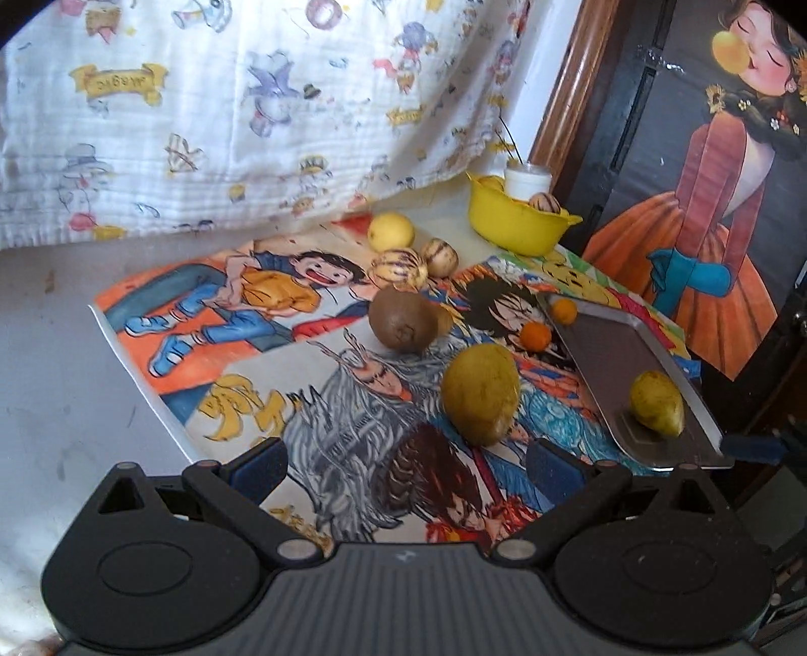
> width of the yellow fruit located at x=480, y=392? Reply in plain English.
The yellow fruit located at x=480, y=392: about 5.1 centimetres.
> Is the white jar or the yellow fruit located at x=480, y=392 the nearer one? Reply in plain English.
It looks like the yellow fruit is nearer.
> In this picture, how far from the camera is the yellow bowl? Reply in plain English.
That's 57.4 centimetres.
